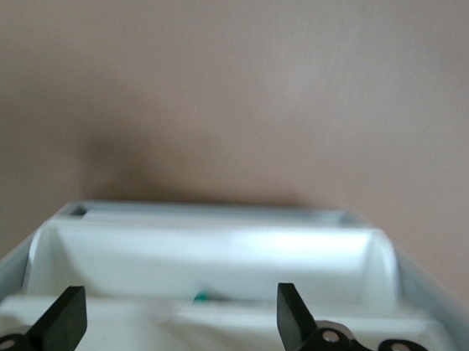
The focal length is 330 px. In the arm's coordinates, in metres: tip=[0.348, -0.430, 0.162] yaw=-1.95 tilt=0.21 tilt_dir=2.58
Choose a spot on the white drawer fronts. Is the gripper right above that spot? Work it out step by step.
White drawer fronts: pixel (210, 258)
Where the gripper would land: (199, 181)
Error right in the image ≈ 0.011 m
Error up in the image ≈ -0.031 m
Image right, in the arm's axes = (cos(yaw), sin(yaw)) = (cos(-1.95), sin(-1.95)) = (-0.370, -0.929)
Image up, in the arm's axes = (-sin(yaw), cos(yaw)) = (0.929, -0.370)
Move = error right × image right + error up × image up = 0.011 × (-0.370, -0.929) + (-0.031) × (0.929, -0.370) = (-0.033, 0.001) m
Goal = tip + move = (0.348, -0.430) + (-0.033, 0.001) = (0.315, -0.429) m
Distance to move = √((-0.033)² + 0.001²) = 0.033 m
Lined up (within 0.02 m)? 0.033 ≥ 0.02, so no
